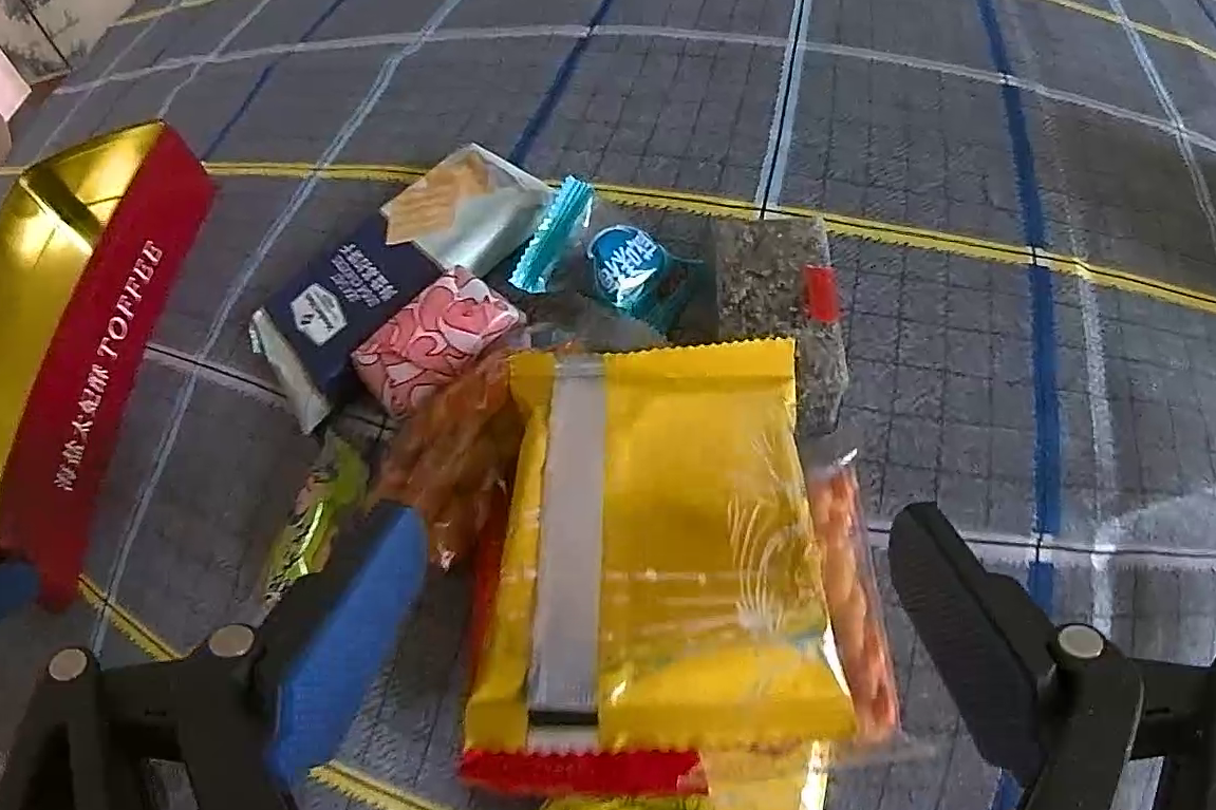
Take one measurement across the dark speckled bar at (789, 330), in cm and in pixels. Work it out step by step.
Real span ~ 3.5 cm
Endpoints: (719, 338), (842, 325)
Apparent span = sqrt((842 - 719)**2 + (338 - 325)**2) = 124 px
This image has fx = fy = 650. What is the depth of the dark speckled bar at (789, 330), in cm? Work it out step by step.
Distance from the camera = focal length * real span / apparent span = 650 * 3.5 / 124 = 18.3 cm
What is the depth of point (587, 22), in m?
0.312
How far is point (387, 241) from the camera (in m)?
0.223
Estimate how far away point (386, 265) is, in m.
0.216
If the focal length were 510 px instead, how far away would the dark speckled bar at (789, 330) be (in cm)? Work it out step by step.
Distance from the camera = focal length * real span / apparent span = 510 * 3.5 / 124 = 14.4 cm
